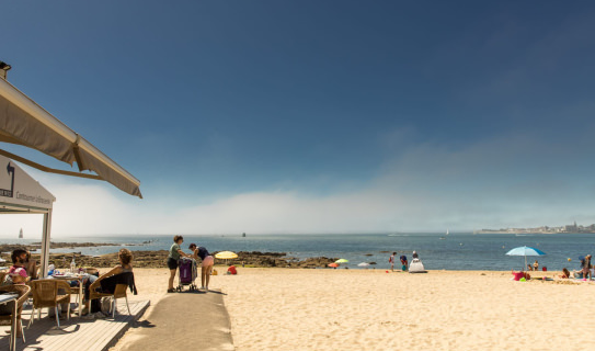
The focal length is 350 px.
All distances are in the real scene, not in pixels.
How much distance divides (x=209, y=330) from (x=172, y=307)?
2.41 meters

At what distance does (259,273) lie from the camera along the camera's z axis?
73.0 ft

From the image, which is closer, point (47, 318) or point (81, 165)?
point (81, 165)

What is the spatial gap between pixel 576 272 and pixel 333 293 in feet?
53.6

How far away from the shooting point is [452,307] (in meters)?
9.92

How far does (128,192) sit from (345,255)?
207 feet

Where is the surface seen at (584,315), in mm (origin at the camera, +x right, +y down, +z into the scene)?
(7388, 3596, 8754)

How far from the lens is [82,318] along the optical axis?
23.9 ft

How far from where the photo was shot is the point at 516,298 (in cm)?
1152

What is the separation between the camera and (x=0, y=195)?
7771 mm

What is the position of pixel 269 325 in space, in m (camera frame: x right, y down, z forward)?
(-0.63, 3.38, 8.02)

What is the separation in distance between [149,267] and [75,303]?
23766 millimetres

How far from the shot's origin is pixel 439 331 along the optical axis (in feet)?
24.2

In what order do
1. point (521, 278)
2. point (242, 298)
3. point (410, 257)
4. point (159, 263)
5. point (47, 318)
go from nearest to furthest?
point (47, 318) → point (242, 298) → point (521, 278) → point (159, 263) → point (410, 257)

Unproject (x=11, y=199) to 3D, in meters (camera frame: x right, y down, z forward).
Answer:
(-6.26, 0.52, 8.08)

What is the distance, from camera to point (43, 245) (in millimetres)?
8891

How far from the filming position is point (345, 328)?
771 cm

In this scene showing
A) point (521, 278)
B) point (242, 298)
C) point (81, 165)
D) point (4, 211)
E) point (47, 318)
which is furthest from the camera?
point (521, 278)

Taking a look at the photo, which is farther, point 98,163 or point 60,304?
point 60,304

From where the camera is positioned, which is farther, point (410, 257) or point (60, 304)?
point (410, 257)

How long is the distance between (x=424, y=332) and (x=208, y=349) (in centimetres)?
439

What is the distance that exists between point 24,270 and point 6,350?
2.62m

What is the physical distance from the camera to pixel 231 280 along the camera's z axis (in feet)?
57.2
